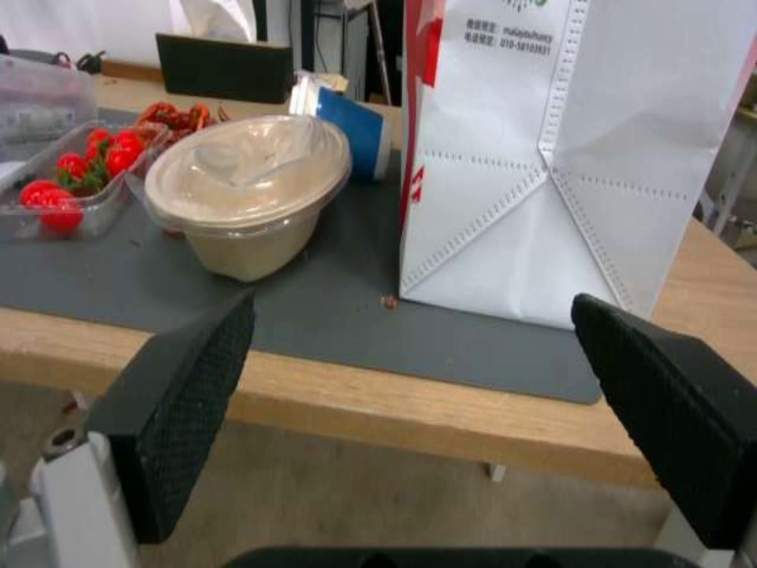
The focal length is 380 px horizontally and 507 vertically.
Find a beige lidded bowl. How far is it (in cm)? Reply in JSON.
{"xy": [248, 185], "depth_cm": 29.7}
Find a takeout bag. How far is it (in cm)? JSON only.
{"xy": [552, 157], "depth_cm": 28.4}
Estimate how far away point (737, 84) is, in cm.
24.3
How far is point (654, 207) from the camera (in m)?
0.283
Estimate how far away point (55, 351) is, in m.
0.266
